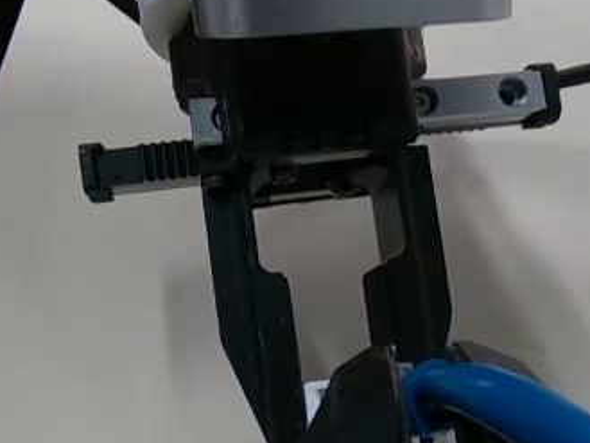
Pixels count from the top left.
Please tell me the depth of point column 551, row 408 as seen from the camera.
Estimated at 61 millimeters.
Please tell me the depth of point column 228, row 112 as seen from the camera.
Estimated at 140 millimeters.
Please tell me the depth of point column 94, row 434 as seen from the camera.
Estimated at 191 millimeters.
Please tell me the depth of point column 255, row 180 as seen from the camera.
Estimated at 153 millimeters.
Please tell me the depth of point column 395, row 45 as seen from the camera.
Estimated at 142 millimeters.
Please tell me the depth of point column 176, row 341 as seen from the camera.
Estimated at 211 millimeters.
